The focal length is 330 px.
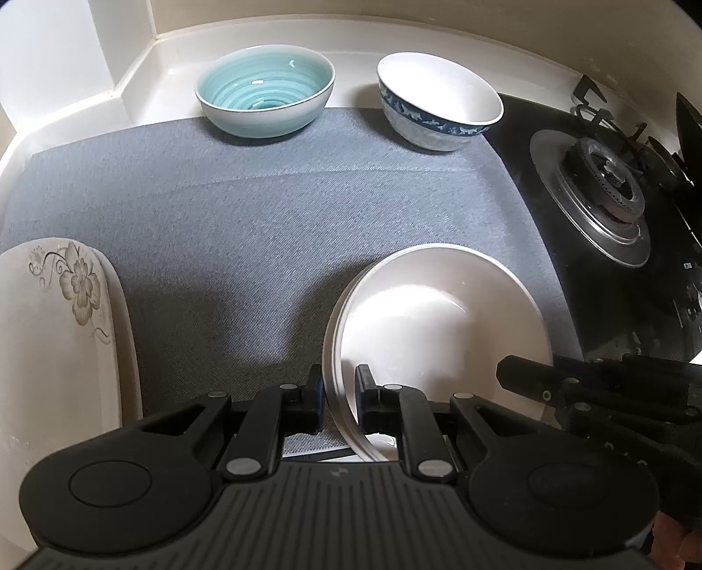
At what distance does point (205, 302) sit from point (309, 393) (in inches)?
4.73

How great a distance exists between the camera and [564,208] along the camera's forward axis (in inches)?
10.35

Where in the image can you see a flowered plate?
[57, 329]

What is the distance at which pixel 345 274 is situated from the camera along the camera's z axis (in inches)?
8.25

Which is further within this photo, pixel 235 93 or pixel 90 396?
pixel 235 93

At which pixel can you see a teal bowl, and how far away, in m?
(266, 94), 0.261 m

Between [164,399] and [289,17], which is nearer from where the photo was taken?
[164,399]

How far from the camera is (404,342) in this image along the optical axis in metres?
0.173

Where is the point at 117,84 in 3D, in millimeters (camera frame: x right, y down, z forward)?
(-223, -204, 214)

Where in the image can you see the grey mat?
(263, 219)

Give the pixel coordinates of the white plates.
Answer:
(439, 316)

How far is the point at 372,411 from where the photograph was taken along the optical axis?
0.102 m

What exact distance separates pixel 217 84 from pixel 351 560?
0.319m

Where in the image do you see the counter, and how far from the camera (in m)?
(364, 75), 0.325 m

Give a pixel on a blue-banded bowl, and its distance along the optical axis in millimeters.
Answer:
[439,103], 273 millimeters

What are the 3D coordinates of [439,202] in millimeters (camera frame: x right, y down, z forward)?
(77, -70, 245)

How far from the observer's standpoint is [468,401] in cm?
8.8

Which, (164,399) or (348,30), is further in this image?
(348,30)

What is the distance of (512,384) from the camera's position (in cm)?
14.3

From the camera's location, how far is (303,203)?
23.0cm

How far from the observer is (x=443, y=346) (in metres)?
0.176

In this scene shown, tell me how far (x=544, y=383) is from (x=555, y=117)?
17.12 inches

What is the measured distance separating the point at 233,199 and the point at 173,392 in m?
0.142
